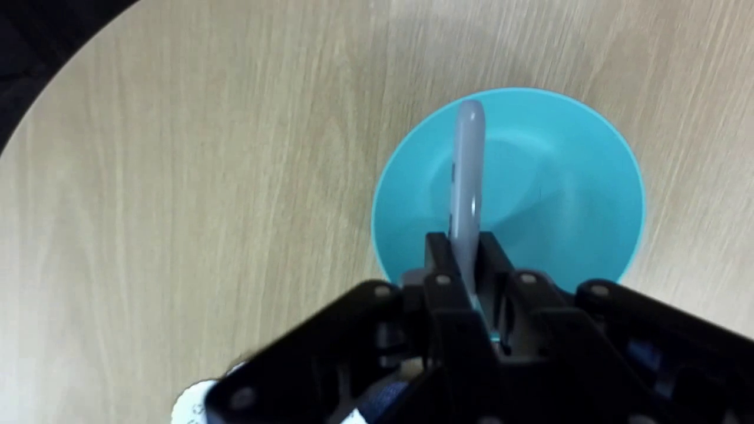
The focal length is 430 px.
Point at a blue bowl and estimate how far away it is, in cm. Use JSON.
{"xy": [561, 186], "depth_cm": 32.3}
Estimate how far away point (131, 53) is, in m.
0.313
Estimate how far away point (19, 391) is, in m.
0.406
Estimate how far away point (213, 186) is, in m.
0.338
